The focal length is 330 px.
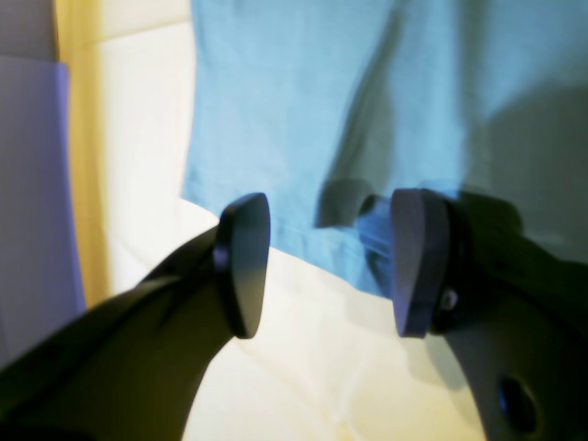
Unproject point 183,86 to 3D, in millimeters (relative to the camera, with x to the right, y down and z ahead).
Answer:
(-77, -95, 249)

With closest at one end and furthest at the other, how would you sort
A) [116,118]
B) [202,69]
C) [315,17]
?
[315,17] → [202,69] → [116,118]

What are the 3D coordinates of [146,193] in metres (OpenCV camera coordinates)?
(-0.133, -0.025, 0.324)

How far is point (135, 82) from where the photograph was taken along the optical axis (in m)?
0.301

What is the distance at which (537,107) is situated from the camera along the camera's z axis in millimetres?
101

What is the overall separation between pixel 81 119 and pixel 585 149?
47.4 centimetres

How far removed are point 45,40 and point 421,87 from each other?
47.6 cm

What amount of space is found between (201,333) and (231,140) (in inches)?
6.17

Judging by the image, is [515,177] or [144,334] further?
[515,177]

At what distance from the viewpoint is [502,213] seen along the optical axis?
0.370ft

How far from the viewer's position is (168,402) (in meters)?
0.075

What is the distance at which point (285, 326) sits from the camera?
0.209 metres

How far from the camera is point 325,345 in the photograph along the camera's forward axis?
0.185 m

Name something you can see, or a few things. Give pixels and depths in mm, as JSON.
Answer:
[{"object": "shirt", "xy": [305, 92], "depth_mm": 171}]

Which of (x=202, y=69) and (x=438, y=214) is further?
(x=202, y=69)

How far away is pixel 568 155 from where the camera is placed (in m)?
0.097

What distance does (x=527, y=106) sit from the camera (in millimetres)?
103

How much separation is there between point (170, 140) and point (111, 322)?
0.233m
